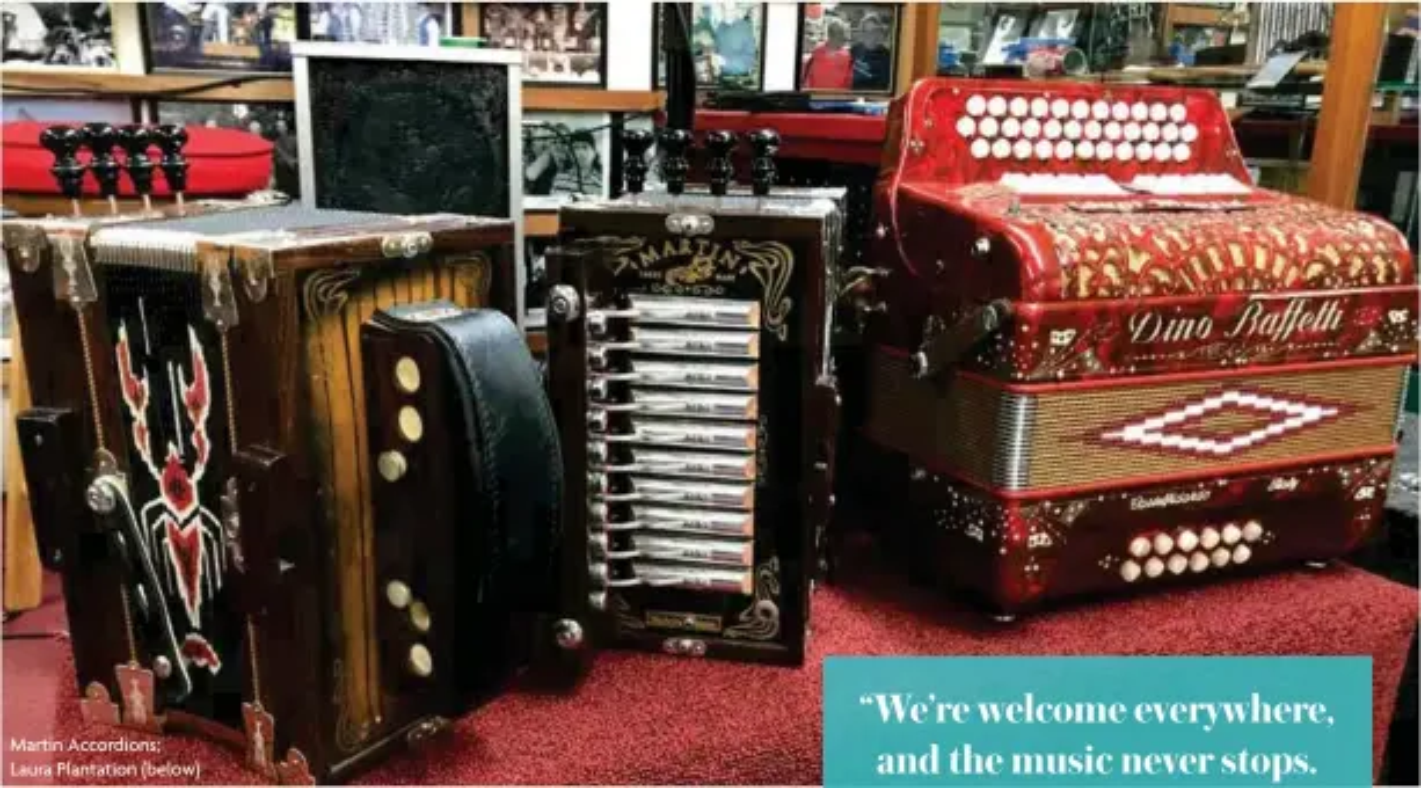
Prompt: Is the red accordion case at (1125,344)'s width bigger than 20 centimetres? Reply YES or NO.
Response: YES

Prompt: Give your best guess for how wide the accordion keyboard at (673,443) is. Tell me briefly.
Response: Roughly 10.2 centimetres.

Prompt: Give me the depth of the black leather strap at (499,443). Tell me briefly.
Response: Somewhere near 81.1 centimetres.

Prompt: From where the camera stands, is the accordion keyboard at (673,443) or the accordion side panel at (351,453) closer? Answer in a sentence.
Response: The closer one is the accordion side panel.

